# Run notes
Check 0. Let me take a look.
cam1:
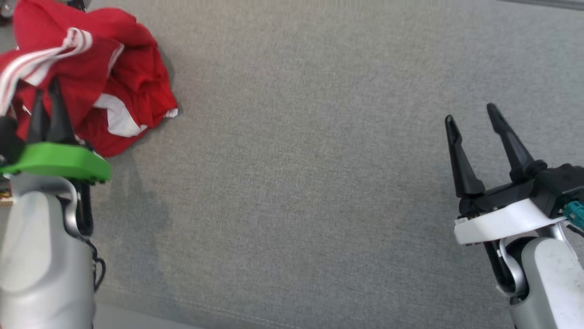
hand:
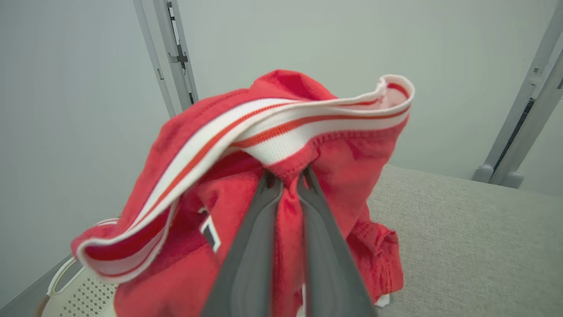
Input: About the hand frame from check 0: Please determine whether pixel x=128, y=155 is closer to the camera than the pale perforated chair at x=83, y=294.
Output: No.
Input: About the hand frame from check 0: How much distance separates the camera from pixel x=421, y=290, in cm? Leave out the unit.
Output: 19.6
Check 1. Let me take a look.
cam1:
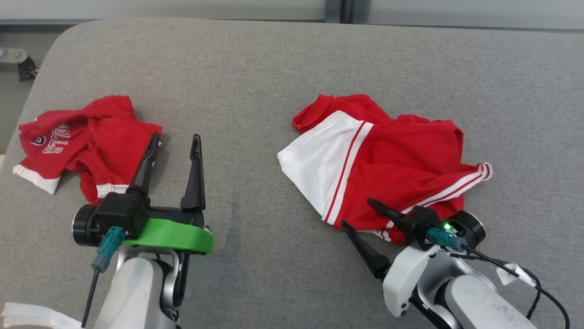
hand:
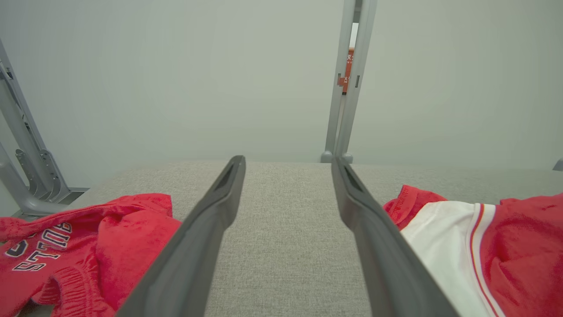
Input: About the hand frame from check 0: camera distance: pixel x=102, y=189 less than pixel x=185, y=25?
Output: Yes.
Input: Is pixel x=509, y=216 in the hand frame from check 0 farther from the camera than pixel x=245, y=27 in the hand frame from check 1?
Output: No.
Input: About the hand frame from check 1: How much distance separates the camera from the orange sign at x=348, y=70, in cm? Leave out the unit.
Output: 63.8
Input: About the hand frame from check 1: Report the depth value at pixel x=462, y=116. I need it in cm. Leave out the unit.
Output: 68.5
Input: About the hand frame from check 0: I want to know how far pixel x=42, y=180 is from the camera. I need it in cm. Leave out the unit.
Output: 48.6
